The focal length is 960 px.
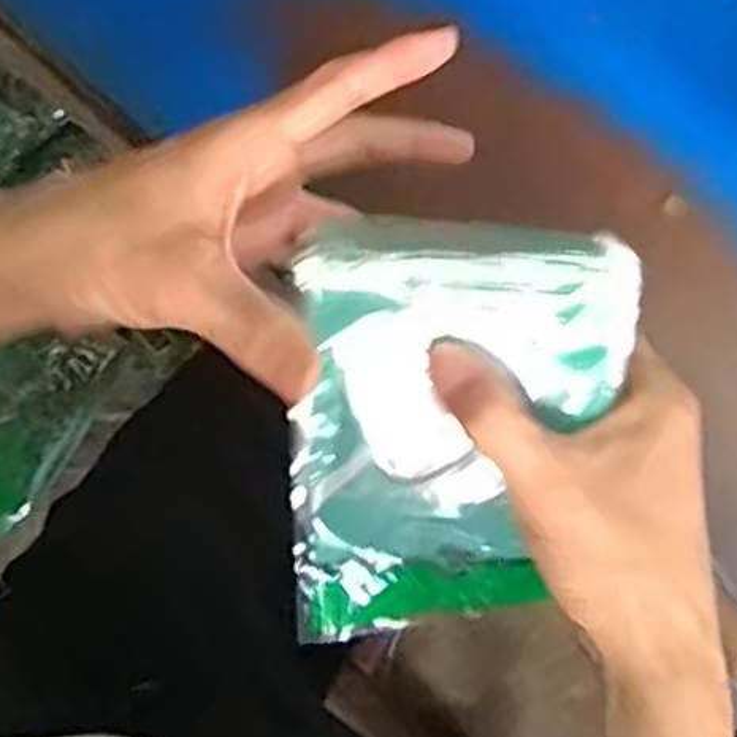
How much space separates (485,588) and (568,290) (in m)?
0.122

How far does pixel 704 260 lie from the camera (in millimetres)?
482

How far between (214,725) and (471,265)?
0.370 metres

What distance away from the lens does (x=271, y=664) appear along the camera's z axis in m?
0.598

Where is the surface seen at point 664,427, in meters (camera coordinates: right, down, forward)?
(0.103, 0.020, 0.329)

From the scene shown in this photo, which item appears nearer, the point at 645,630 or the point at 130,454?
the point at 645,630

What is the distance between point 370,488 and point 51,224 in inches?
5.48

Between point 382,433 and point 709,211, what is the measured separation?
0.249 meters

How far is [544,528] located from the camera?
312 mm

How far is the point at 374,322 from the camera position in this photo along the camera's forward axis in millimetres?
334

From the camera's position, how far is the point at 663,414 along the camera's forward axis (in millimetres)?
332

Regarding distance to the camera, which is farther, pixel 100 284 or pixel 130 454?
pixel 130 454

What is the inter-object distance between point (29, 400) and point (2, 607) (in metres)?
0.592

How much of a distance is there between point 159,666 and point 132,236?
0.366 meters

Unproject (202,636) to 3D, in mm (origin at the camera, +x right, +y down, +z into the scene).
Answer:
(-97, 158, 615)

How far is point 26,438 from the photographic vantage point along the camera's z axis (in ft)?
3.965

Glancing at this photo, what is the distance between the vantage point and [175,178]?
12.89 inches

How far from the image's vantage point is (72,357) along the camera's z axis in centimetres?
121.1

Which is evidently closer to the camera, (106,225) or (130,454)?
(106,225)

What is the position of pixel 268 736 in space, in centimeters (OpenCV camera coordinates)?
(-5.4, 20.5, 58.2)

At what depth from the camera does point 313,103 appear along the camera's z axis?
33.8cm
